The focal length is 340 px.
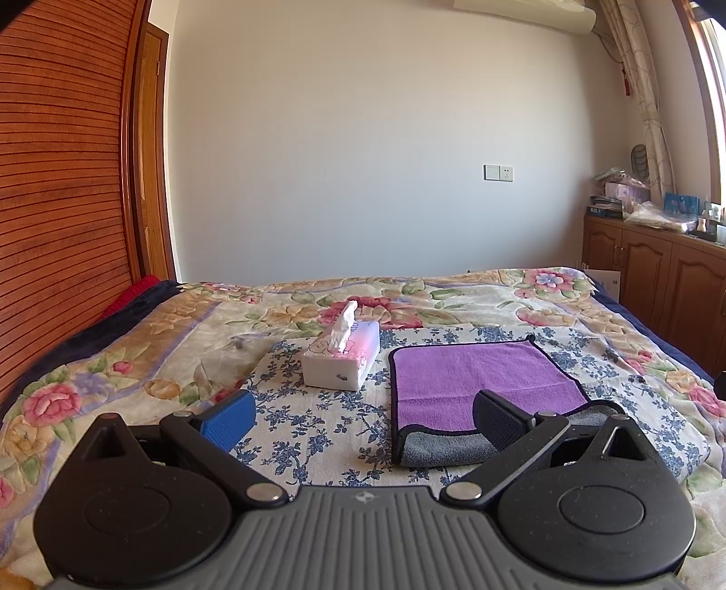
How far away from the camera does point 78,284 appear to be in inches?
24.02

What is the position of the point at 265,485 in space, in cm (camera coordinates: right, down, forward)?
(-2.1, 3.5, 6.2)

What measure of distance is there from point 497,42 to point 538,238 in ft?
3.934

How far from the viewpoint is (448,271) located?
5.996 ft

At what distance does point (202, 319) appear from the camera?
78.0 cm

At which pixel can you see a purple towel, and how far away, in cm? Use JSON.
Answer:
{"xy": [481, 376], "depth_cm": 49.6}

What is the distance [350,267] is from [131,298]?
47.77 inches

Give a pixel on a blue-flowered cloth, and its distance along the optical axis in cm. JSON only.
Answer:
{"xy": [317, 426], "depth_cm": 40.6}

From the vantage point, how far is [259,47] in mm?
1392

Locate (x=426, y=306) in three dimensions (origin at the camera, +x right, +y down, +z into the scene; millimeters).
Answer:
(162, -21, 901)

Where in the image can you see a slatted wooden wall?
[55,227]

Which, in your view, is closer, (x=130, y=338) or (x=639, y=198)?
(x=130, y=338)

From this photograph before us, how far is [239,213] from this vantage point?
174.3 cm

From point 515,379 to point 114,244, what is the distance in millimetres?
1027

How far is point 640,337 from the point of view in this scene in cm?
61.6

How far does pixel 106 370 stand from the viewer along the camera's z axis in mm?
500

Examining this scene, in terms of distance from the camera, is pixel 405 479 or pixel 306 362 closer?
pixel 405 479

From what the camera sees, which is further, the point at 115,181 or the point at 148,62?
the point at 148,62

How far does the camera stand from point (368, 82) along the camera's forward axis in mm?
1482

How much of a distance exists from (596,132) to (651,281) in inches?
40.07
